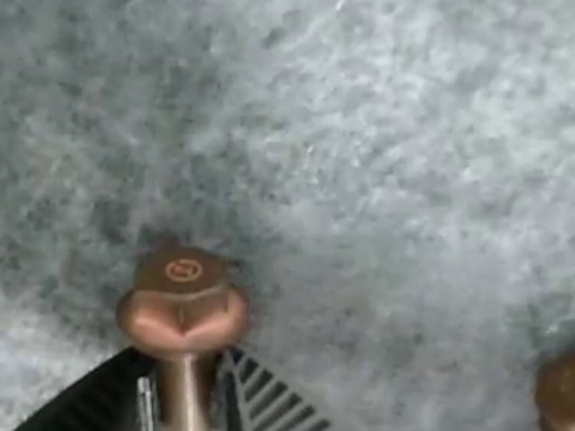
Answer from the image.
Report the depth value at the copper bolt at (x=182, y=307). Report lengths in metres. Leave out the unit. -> 0.099
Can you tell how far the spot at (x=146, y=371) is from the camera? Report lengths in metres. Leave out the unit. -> 0.111
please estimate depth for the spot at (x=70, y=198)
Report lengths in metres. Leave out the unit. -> 0.109
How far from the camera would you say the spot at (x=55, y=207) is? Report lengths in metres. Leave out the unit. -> 0.109
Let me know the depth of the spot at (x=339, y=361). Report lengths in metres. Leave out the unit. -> 0.124
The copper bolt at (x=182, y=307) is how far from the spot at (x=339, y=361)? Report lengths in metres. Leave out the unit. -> 0.038
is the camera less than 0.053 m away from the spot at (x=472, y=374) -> No.
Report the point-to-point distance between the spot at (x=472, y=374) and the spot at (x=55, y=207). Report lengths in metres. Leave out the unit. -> 0.080
